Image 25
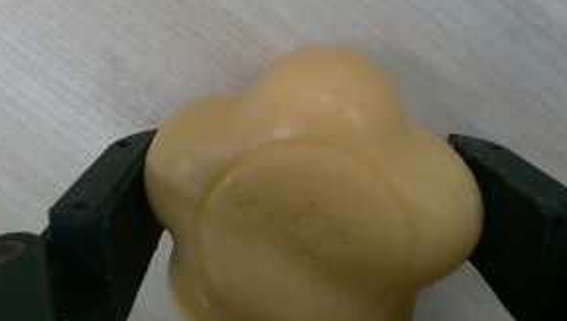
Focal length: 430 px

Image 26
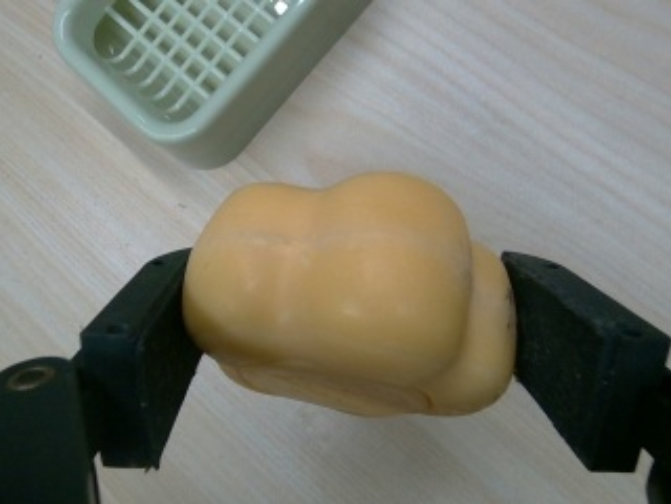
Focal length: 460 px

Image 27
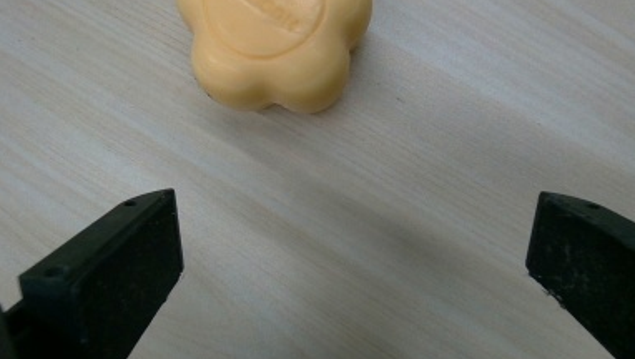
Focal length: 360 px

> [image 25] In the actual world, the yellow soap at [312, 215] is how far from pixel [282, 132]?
0.5 in
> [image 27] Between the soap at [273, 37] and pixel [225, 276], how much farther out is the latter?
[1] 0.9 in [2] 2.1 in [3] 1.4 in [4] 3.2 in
[3] 1.4 in
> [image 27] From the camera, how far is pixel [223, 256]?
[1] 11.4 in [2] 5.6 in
[2] 5.6 in
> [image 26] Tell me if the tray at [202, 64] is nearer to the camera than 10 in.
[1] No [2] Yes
[2] Yes
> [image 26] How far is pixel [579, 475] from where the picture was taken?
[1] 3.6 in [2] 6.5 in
[2] 6.5 in
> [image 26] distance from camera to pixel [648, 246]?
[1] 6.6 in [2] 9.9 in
[1] 6.6 in
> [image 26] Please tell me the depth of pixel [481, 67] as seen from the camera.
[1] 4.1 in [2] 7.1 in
[2] 7.1 in
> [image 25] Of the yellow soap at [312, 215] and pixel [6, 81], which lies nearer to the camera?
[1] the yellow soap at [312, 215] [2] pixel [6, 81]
[1] the yellow soap at [312, 215]
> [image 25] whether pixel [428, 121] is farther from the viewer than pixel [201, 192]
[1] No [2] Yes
[2] Yes
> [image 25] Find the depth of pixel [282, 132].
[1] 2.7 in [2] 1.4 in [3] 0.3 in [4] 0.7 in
[1] 2.7 in
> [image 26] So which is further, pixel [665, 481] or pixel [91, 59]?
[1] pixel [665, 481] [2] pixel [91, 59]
[2] pixel [91, 59]
